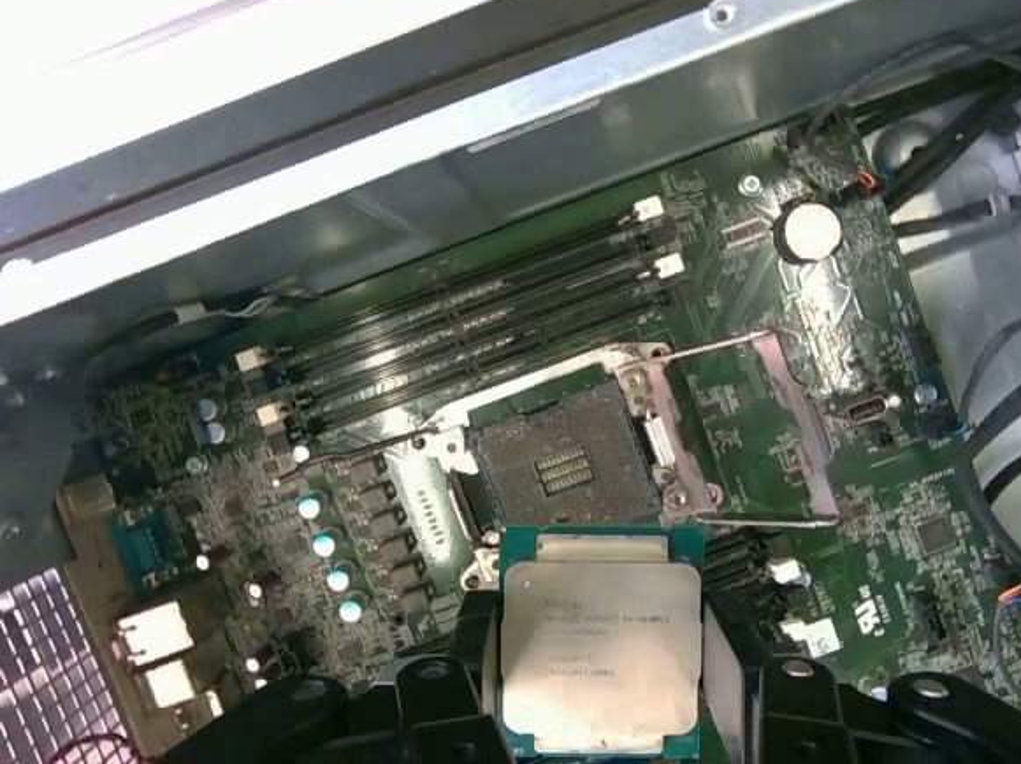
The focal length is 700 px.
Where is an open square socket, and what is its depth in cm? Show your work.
Pixel: (557, 471)
Edge pixels: (425, 440), (822, 428)
Size in the image = √((822 - 425)² + (440 - 428)²) = 397 px
Physical size ≈ 14.7 cm
Depth = focal length × physical size / size in the image = 700 × 14.7 / 397 = 25.9 cm
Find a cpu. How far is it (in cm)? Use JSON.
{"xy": [598, 645], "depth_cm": 15.0}
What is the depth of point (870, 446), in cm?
25.9
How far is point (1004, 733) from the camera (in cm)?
9.5
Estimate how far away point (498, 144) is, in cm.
15.3
